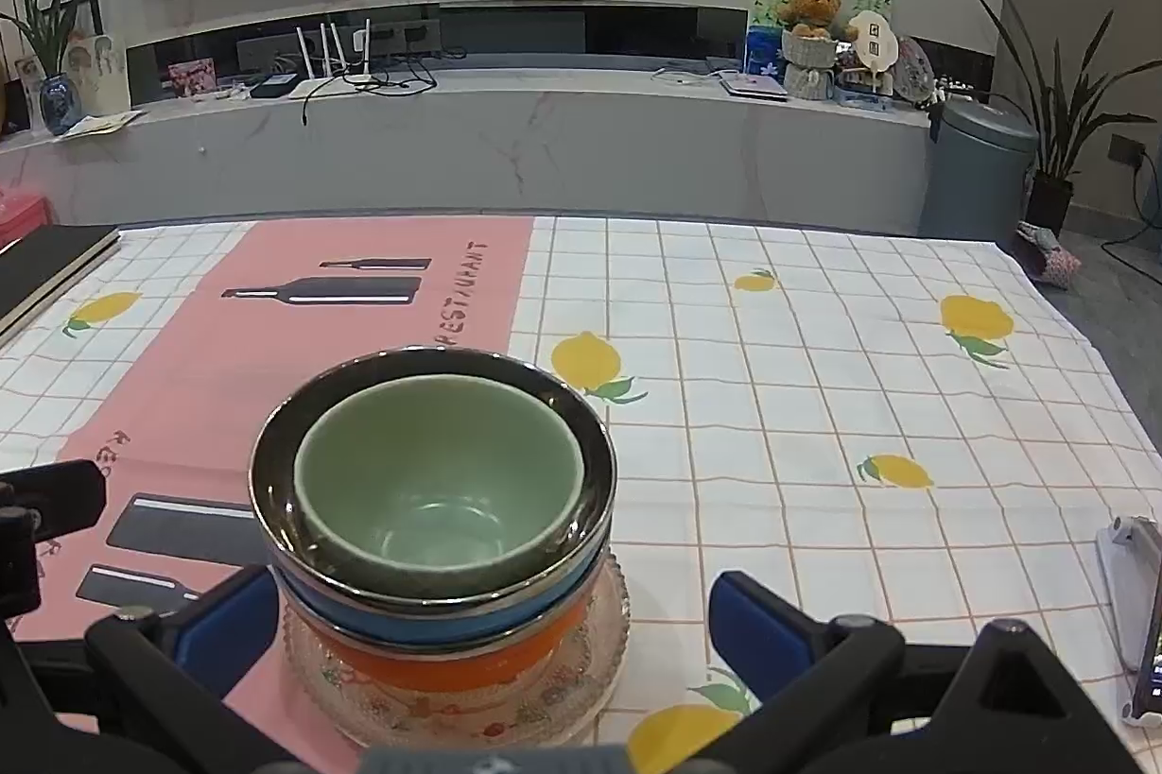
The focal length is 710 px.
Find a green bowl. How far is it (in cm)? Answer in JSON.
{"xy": [430, 486], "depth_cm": 26.0}
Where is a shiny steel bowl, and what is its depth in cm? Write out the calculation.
Location: (578, 537)
Opposite edges: (250, 497), (615, 466)
Size in pixels = sqrt((615 - 250)^2 + (497 - 466)^2) = 366 px
Physical size ≈ 12.2 cm
Depth = focal length * physical size / size in pixels = 710 * 12.2 / 366 = 23.7 cm
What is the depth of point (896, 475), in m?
0.38
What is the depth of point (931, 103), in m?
1.28
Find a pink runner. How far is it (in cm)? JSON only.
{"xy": [178, 425], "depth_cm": 44.1}
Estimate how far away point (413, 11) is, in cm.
161.6
